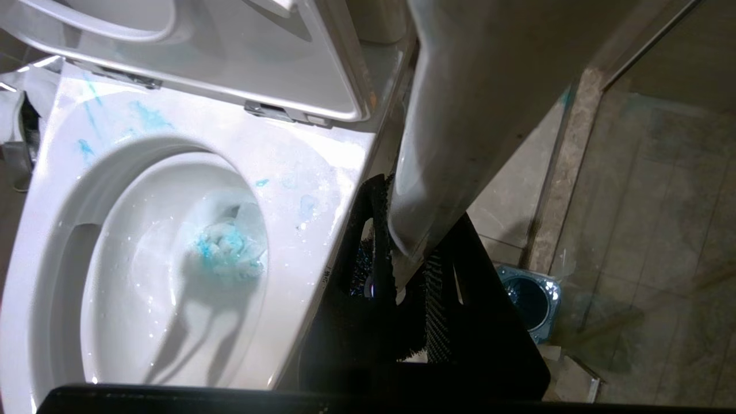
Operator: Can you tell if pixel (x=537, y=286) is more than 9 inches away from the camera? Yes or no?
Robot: yes
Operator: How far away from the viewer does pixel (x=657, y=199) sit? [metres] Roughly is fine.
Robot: 0.69 metres from the camera.
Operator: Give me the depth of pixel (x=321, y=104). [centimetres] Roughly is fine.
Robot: The camera is 33 centimetres from pixel (x=321, y=104).
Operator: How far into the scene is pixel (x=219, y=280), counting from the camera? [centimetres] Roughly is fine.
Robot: That's 56 centimetres.
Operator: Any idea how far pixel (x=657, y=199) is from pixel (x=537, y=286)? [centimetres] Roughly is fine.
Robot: Around 34 centimetres.
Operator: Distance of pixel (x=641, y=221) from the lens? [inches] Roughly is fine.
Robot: 27 inches, roughly.
